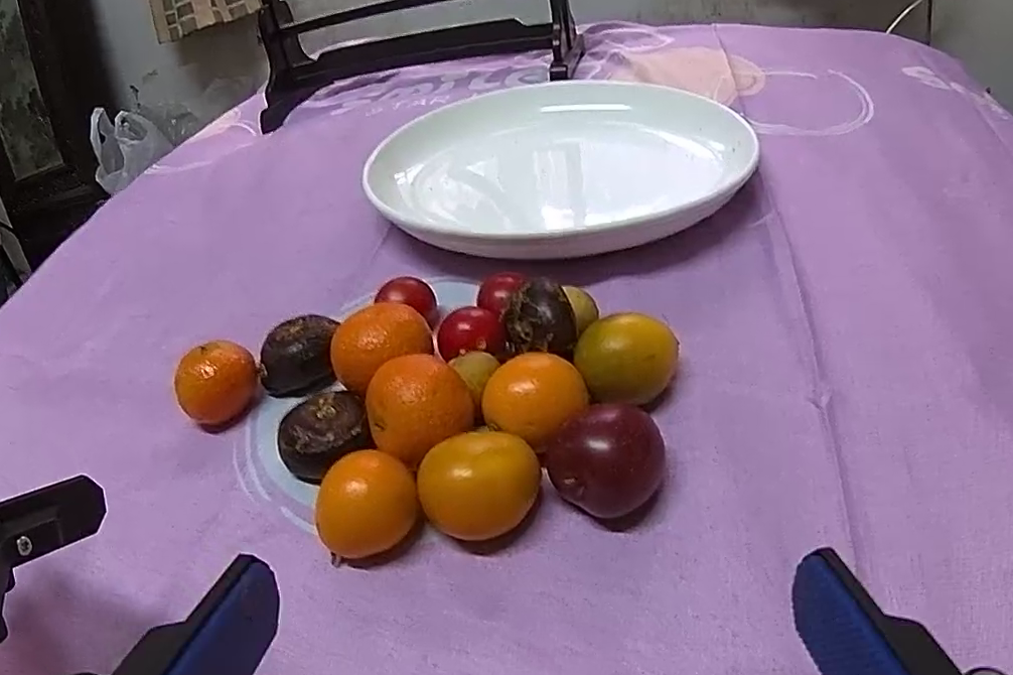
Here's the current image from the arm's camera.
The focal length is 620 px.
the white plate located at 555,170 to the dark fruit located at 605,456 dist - 27 centimetres
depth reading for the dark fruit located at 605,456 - 19 centimetres
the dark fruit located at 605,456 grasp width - 4 centimetres
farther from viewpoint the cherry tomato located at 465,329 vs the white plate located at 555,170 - the white plate
